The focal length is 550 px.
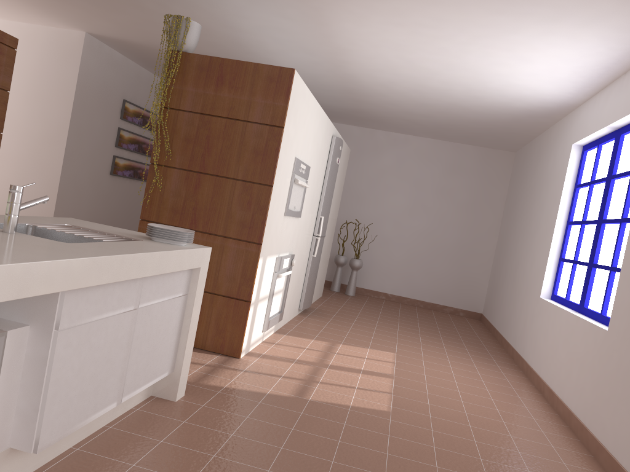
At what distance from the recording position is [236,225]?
3.72 metres

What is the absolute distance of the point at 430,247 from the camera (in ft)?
26.7

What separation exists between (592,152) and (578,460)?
9.73ft

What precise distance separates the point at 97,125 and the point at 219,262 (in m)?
3.48

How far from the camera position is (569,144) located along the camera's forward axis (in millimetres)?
5079

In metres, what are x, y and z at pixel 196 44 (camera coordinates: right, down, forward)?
(-0.83, -1.34, 3.83)

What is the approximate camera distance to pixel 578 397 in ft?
11.8

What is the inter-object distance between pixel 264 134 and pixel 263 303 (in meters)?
1.25

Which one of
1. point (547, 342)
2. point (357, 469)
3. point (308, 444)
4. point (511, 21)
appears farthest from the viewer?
point (547, 342)

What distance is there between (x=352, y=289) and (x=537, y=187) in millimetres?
2981

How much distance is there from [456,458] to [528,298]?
3.09m

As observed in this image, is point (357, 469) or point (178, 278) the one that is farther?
point (178, 278)

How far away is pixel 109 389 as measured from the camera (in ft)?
7.00

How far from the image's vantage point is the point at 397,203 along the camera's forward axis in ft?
26.9

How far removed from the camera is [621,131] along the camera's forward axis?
4.06 metres

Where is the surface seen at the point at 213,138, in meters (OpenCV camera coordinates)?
(-0.70, -0.67, 3.74)

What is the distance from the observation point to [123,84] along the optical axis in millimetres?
6652

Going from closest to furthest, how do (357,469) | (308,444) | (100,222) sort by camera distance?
(357,469)
(308,444)
(100,222)

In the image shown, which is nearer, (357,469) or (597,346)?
(357,469)

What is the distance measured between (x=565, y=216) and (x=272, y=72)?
304 centimetres

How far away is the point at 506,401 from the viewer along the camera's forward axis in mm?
3948

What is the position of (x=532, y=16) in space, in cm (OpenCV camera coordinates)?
(132, -133, 330)

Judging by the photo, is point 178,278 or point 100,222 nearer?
point 178,278
